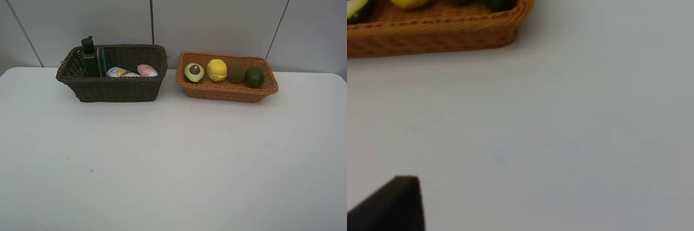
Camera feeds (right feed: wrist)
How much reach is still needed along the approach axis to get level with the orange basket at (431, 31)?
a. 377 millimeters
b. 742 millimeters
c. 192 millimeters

a

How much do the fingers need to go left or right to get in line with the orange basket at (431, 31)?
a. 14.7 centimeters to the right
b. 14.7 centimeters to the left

b

